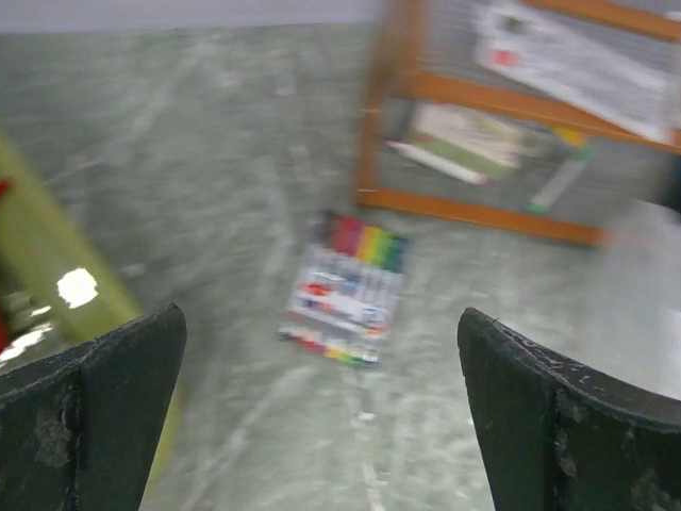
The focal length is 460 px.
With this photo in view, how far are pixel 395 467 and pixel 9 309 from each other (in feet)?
1.20

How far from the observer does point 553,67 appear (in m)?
0.39

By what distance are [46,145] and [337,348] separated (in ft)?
1.14

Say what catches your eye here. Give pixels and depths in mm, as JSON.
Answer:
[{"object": "marker pack", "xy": [345, 293], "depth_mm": 451}]

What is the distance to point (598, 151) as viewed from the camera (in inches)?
22.84

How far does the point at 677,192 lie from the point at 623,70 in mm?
250

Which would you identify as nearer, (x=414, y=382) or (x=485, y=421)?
(x=485, y=421)

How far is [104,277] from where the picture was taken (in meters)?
0.27

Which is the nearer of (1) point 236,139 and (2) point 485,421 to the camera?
(2) point 485,421

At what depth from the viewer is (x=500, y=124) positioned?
497mm

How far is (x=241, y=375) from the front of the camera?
16.67 inches

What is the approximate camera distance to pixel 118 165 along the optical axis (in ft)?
1.49

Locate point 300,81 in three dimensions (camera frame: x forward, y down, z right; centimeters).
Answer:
(52.4, -19.9, -4.5)

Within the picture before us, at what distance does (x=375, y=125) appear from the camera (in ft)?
1.56

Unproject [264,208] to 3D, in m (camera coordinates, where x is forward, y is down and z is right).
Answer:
(0.473, -0.049, -0.078)

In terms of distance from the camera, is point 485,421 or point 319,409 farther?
point 319,409

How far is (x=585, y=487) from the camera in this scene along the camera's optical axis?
7.1 cm

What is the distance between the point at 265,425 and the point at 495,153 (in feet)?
1.17
